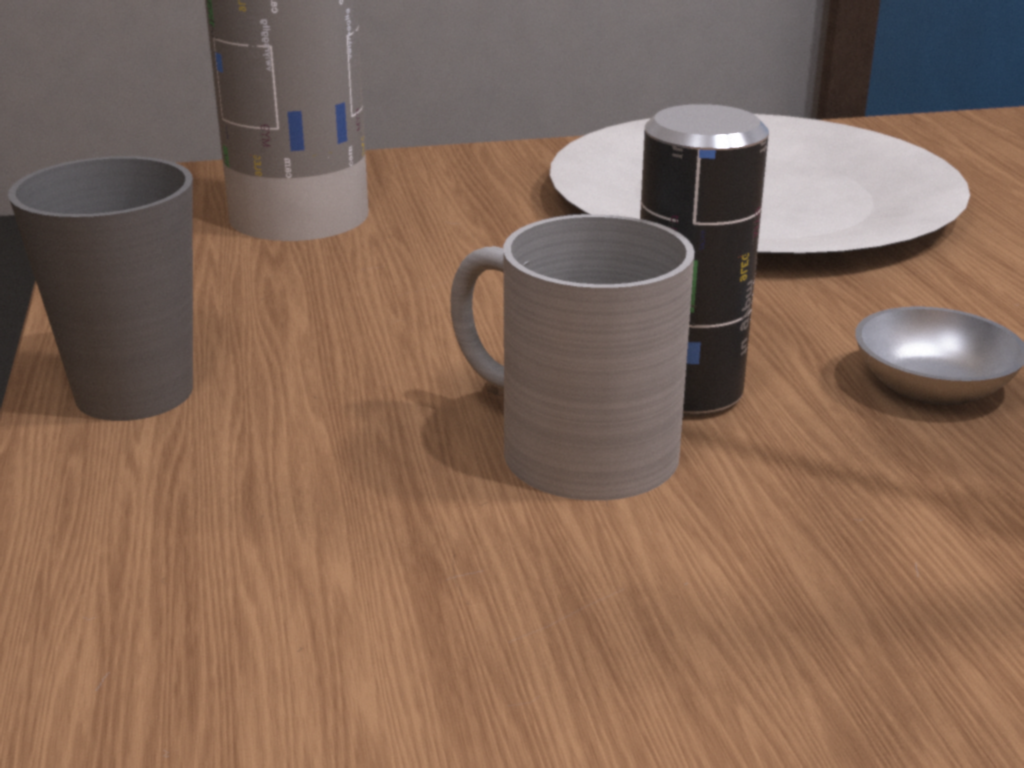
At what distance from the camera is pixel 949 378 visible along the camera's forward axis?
58.0 cm

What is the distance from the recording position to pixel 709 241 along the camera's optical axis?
55.3cm

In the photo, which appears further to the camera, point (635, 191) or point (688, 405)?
point (635, 191)

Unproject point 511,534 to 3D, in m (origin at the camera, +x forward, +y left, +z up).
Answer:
(0.516, 0.000, -0.060)

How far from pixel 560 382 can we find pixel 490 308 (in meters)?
0.195

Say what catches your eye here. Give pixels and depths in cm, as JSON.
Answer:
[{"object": "mug", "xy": [587, 351], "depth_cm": 50.5}, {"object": "cup", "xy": [115, 278], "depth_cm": 55.4}]

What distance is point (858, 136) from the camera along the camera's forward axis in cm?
91.6

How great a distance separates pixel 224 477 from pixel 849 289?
36.8cm

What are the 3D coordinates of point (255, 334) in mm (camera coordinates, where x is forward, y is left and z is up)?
(674, 134, 26)

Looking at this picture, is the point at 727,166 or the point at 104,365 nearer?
the point at 727,166

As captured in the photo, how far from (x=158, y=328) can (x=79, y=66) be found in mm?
2615

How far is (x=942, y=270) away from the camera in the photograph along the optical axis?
2.455 ft

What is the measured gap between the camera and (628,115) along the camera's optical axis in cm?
308.5

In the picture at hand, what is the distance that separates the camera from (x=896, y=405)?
60.8 centimetres

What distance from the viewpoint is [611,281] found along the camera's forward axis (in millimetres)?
570

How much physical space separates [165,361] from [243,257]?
7.39 inches

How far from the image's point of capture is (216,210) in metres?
0.833

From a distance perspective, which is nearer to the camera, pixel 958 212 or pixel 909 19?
pixel 958 212
